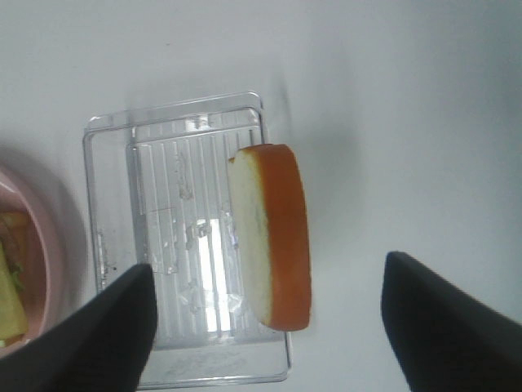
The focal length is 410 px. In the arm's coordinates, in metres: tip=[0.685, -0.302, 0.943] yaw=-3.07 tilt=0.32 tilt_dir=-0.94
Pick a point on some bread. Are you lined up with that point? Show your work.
Bread: at (269, 208)
Going straight down, the gripper lands at: (283, 236)
Offset right in the picture ≈ -0.007 m
Offset up in the picture ≈ 0.013 m
Picture right, in the arm's axes = (cos(yaw), sin(yaw)) = (cos(-3.07), sin(-3.07)) = (-0.997, -0.072)
Picture up, in the arm's axes = (-sin(yaw), cos(yaw)) = (0.072, -0.997)
Move = offset right × picture right + offset up × picture up = -0.007 × (-0.997, -0.072) + 0.013 × (0.072, -0.997) = (0.008, -0.012) m
Target = tip + move = (0.685, -0.302) + (0.008, -0.012) = (0.693, -0.314) m
Distance to move = √(0.008² + (-0.012)²) = 0.014 m
Lined up (within 0.02 m)? 0.014 < 0.02, so yes
